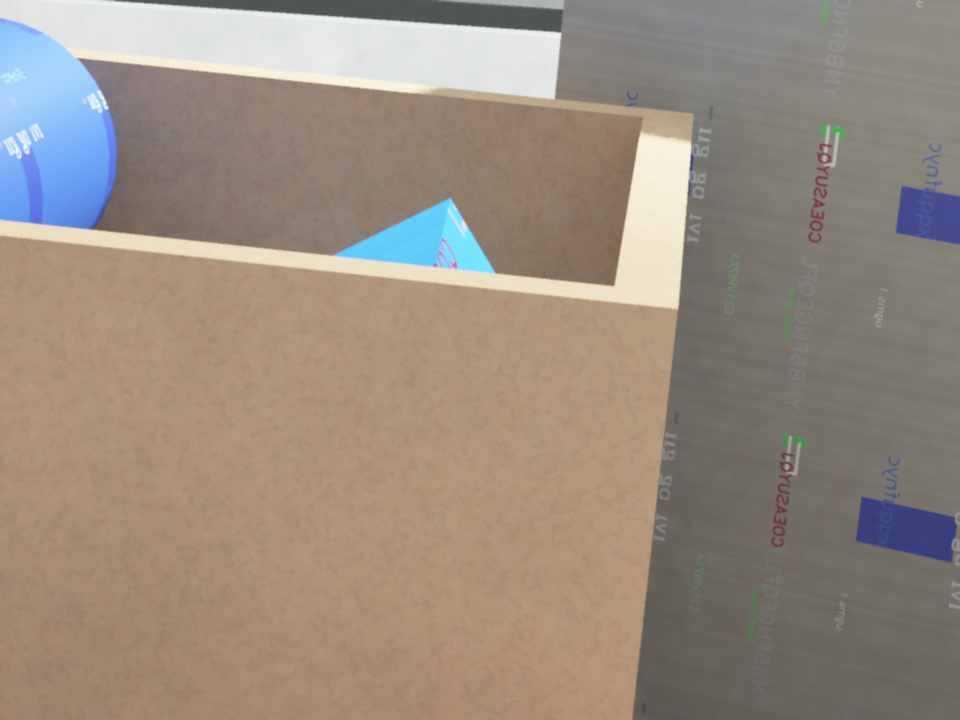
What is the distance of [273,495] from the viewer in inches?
22.55

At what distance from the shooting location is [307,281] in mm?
562

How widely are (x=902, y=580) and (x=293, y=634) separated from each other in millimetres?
235

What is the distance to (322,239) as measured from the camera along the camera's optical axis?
2.473 feet

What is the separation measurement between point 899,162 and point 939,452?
0.071m

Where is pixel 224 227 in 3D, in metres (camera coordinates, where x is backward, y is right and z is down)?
(-0.755, -0.062, -0.032)

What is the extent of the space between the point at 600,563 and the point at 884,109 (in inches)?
8.45

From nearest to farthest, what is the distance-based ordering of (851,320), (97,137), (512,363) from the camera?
(512,363)
(97,137)
(851,320)

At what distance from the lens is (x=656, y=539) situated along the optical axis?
796mm

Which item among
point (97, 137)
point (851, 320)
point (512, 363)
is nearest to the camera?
point (512, 363)

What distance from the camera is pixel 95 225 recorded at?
2.409 ft

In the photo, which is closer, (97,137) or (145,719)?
(145,719)

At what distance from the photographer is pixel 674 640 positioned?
799mm

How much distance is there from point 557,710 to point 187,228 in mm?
219

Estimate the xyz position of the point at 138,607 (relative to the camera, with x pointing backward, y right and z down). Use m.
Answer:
(-0.580, -0.063, 0.046)

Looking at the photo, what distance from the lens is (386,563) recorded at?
0.574 meters

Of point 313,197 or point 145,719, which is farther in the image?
point 313,197

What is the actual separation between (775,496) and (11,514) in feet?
0.844

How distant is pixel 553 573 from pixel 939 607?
219mm

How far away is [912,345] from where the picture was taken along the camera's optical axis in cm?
75.6

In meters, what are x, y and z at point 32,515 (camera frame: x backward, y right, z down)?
(-0.577, -0.083, 0.029)

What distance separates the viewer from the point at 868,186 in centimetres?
75.3
